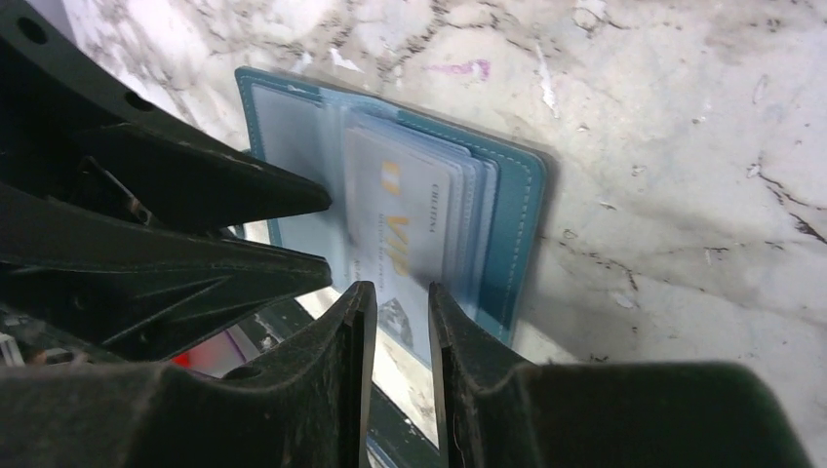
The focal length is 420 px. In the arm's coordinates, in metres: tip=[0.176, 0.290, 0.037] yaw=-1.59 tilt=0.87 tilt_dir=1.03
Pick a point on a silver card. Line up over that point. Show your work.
Silver card: pixel (410, 235)
Going straight down, the gripper lands at: (425, 276)
Gap right in the image ≈ -0.007 m
Gap up in the image ≈ 0.015 m
Image right, in the arm's axes = (cos(yaw), sin(yaw)) = (cos(-1.59), sin(-1.59)) = (-0.019, -1.000)
Image up, in the arm's axes = (-sin(yaw), cos(yaw)) = (1.000, -0.019)
Move = gap right × image right + gap up × image up = -0.007 × (-0.019, -1.000) + 0.015 × (1.000, -0.019) = (0.015, 0.007) m
New position = tip + move = (0.176, 0.290) + (0.015, 0.007) = (0.191, 0.297) m
Length of the move = √(0.015² + 0.007²) = 0.017 m
Lined up to begin with (within 0.02 m)? 0.017 < 0.02, so yes
